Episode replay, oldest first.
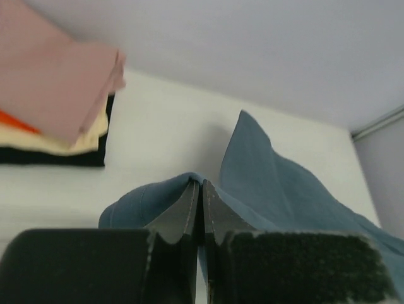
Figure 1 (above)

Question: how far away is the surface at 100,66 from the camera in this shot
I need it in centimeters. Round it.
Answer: 43 cm

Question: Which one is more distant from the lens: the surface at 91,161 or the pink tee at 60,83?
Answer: the surface at 91,161

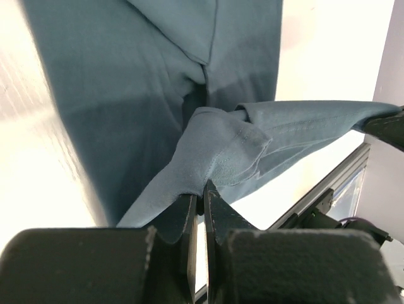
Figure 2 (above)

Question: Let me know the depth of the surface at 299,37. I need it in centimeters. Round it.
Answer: 32 cm

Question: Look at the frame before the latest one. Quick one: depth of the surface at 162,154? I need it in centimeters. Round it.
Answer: 55 cm

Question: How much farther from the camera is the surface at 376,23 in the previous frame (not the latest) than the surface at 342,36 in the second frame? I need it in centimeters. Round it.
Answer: 12 cm

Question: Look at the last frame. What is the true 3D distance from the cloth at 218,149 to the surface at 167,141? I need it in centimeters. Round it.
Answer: 10 cm

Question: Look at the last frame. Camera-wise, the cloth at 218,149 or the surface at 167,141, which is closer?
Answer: the cloth at 218,149

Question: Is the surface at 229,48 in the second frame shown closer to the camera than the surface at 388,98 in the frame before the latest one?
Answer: yes

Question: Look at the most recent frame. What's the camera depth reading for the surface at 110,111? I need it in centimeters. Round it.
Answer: 20 cm

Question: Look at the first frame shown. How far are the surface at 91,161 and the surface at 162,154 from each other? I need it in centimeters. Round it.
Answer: 15 cm

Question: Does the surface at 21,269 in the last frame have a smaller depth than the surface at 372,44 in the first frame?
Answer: yes

